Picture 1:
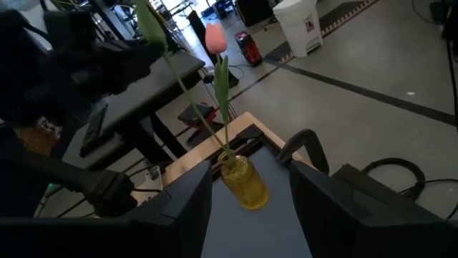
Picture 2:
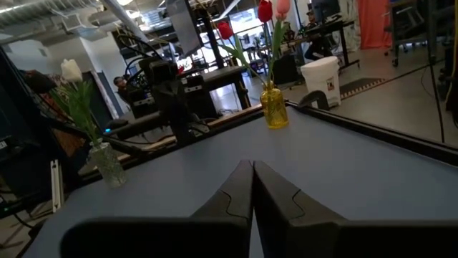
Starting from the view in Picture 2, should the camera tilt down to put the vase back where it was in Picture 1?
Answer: No
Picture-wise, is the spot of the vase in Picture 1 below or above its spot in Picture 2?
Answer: Below
